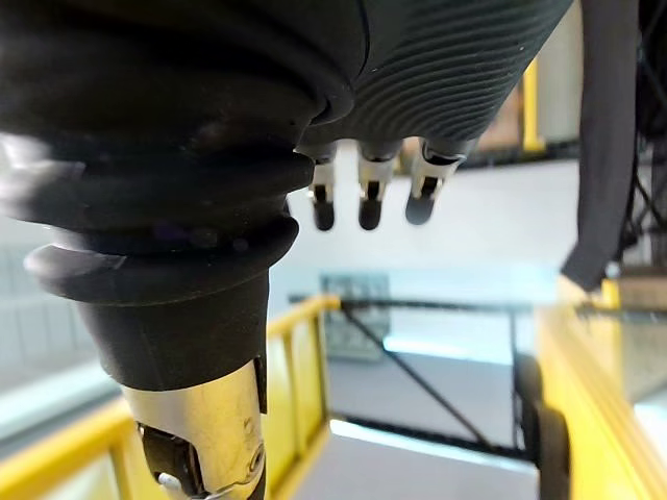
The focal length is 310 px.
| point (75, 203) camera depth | 2.0 in |
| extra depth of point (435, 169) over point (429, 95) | 2.4 in |
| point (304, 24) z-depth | 2.0 in |
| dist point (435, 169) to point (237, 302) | 4.3 in |
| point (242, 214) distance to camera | 2.5 in |
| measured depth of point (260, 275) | 2.9 in |
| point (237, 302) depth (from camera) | 3.0 in |
